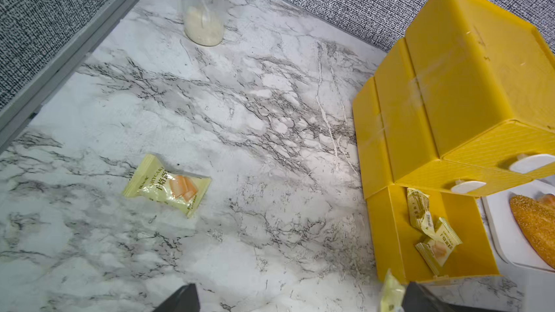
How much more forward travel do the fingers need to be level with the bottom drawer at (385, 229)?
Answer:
7.3 in in the pointing direction.
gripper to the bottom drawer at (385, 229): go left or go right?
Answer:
The bottom drawer at (385, 229)? right.
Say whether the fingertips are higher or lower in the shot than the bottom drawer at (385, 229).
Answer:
In the shot, the fingertips appear lower than the bottom drawer at (385, 229).
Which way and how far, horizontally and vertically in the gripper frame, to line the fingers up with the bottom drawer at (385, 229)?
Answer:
Go 5.0 in to the right and 5.0 in down.
